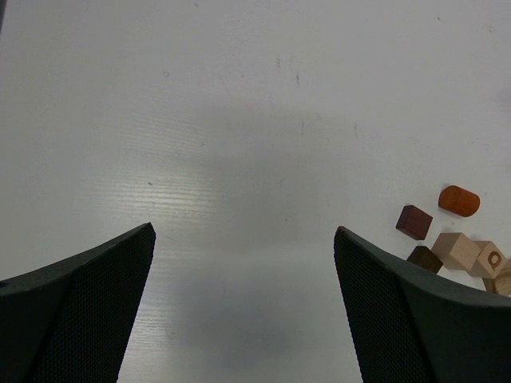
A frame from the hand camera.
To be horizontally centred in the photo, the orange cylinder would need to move left.
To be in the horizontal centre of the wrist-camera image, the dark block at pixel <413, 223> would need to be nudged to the left.
